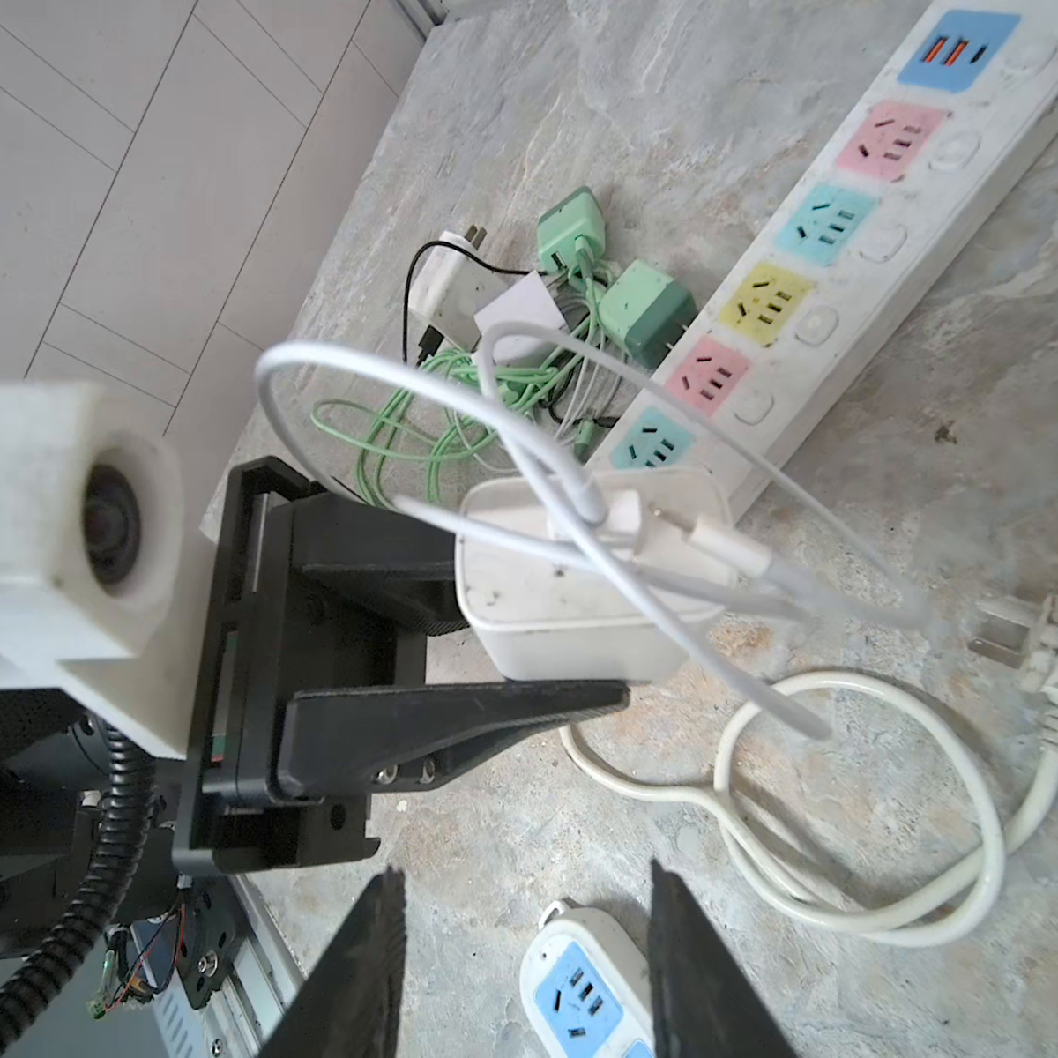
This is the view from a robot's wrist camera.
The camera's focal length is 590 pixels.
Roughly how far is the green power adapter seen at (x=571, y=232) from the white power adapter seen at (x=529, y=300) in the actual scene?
Just about 4.6 cm.
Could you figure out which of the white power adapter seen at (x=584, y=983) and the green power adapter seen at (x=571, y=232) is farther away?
The green power adapter, by depth.
